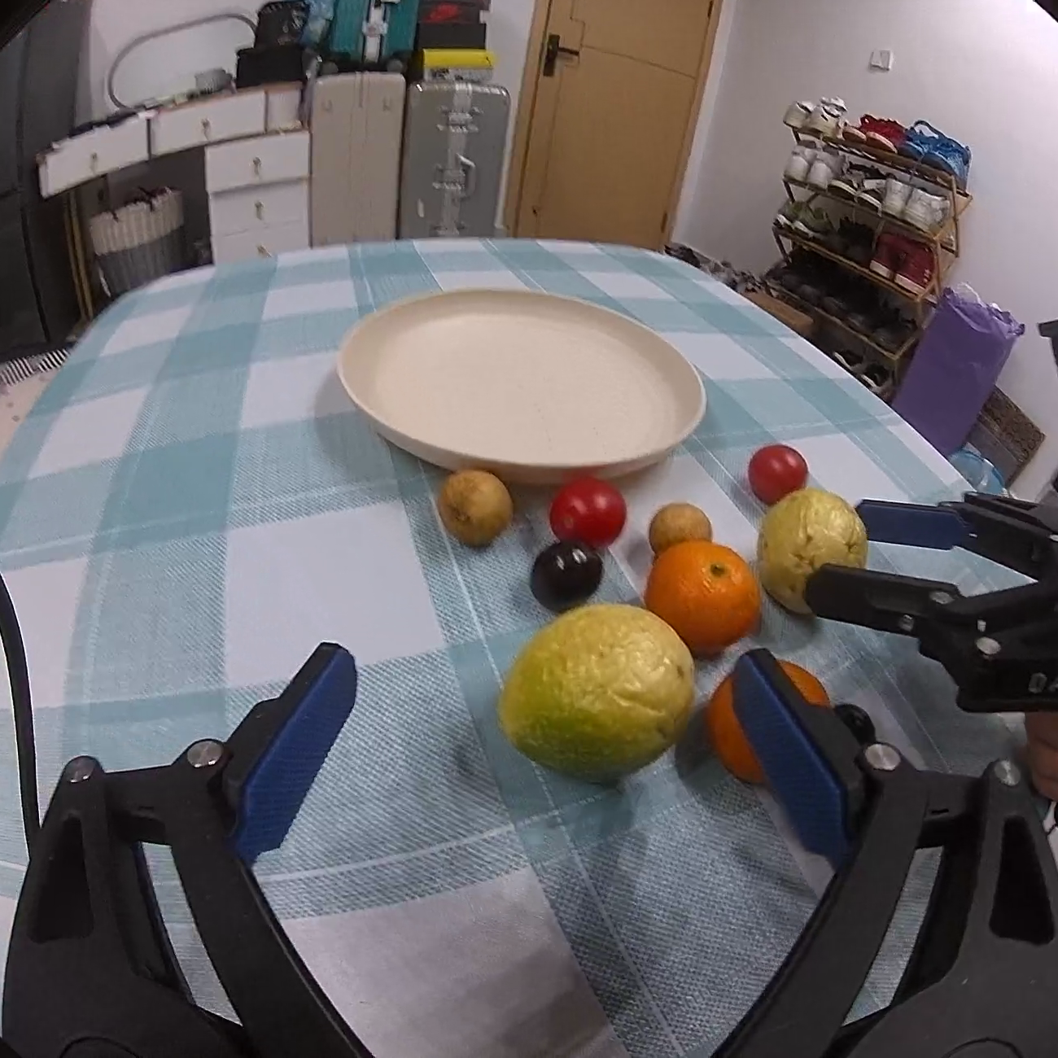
The estimated width of the small brown fruit at x=473, y=501 is 0.032 metres.
Between the small brown fruit at x=473, y=501 and the round red tomato at x=586, y=512, the distance is 0.047 metres.
